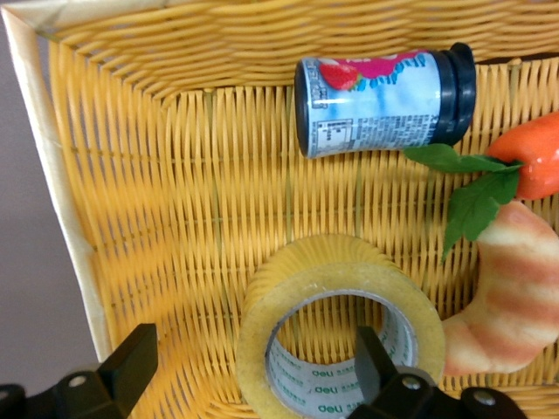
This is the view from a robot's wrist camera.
In a right-to-left scan of the image, is the basket at pixel (181, 181) met after or before the midpoint? Answer: After.
For a grab at the centre of this view, which way would the grab be too far relative to the basket at pixel (181, 181), right or left? Answer: Right.
